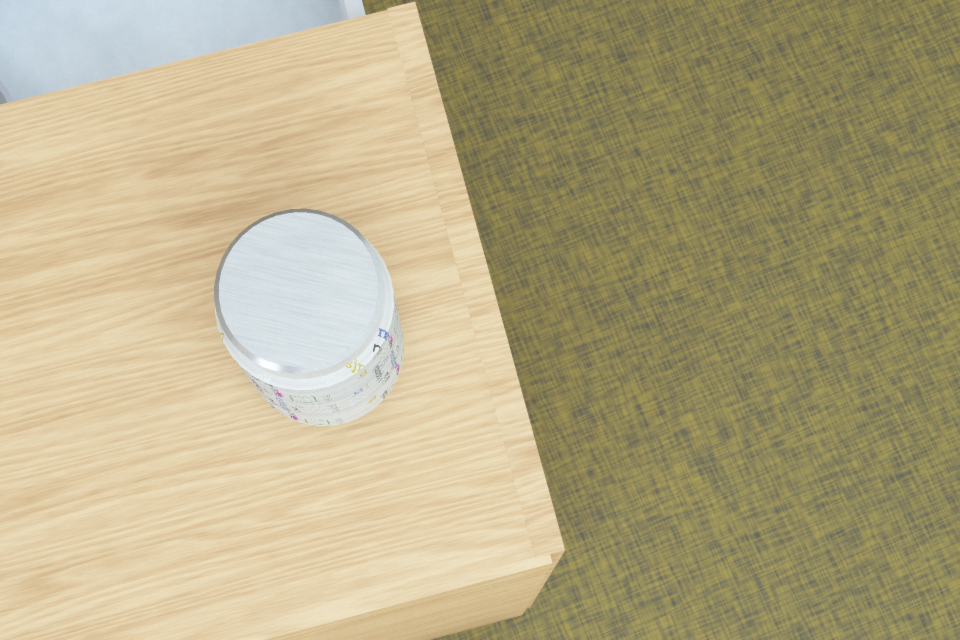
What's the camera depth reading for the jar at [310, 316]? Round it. About 56 cm
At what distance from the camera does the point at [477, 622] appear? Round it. About 102 cm
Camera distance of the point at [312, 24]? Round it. About 85 cm
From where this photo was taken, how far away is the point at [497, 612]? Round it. About 95 cm
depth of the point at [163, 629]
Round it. About 64 cm
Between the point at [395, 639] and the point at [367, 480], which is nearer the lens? The point at [367, 480]
